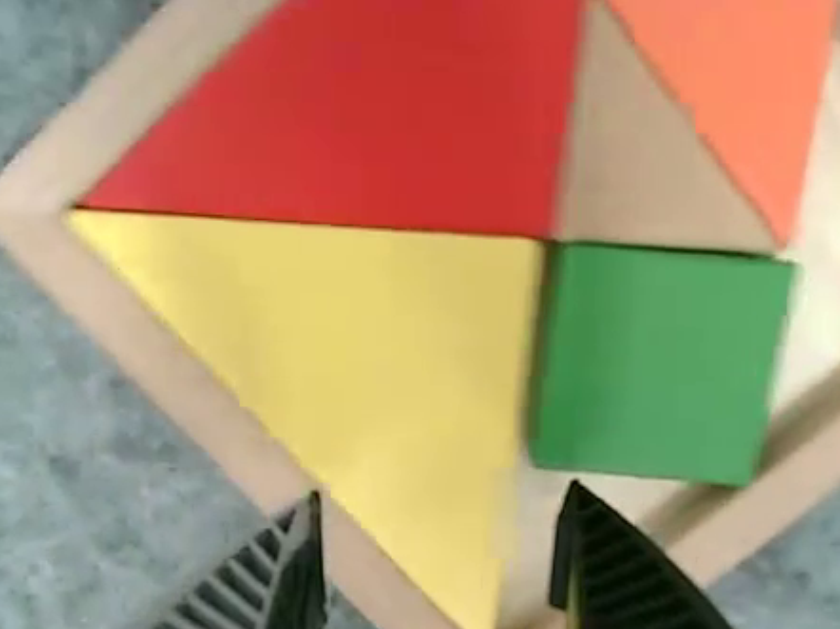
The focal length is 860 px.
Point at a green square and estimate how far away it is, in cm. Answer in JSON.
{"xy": [656, 360], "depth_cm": 13.3}
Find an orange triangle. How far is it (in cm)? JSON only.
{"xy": [728, 56], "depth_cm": 12.2}
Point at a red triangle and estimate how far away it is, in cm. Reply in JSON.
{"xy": [363, 92], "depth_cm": 12.3}
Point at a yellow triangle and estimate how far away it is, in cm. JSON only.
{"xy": [356, 348], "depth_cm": 13.3}
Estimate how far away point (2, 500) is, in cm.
14.9
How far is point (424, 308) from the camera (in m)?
0.13
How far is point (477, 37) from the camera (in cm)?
12.1
